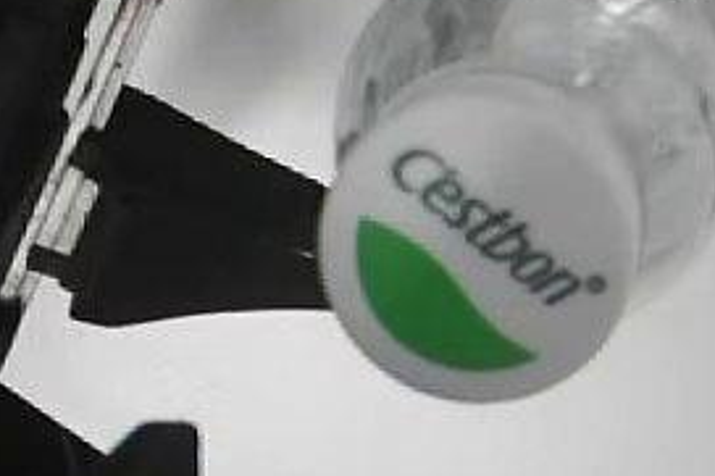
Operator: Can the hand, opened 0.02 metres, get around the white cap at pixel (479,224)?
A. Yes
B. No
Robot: B
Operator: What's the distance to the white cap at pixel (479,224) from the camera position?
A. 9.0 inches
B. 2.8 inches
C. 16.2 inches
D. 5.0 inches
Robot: D
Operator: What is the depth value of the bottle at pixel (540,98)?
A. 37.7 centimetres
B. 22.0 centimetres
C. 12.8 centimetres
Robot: C
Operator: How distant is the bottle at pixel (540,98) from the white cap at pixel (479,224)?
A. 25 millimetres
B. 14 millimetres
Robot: B
